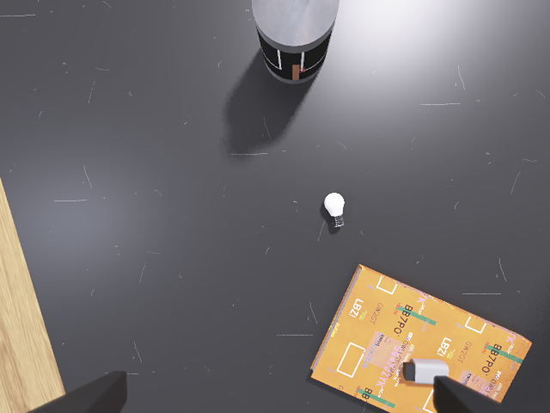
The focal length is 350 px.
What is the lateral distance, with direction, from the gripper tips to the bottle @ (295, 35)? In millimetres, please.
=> Right by 11 millimetres
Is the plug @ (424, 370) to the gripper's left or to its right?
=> Right
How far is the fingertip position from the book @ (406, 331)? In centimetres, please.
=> Around 32.8 centimetres
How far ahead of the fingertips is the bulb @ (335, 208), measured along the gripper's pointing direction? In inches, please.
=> Around 11.0 inches
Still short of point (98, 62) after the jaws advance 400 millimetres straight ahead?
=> Nope
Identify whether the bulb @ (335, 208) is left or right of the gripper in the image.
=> Right
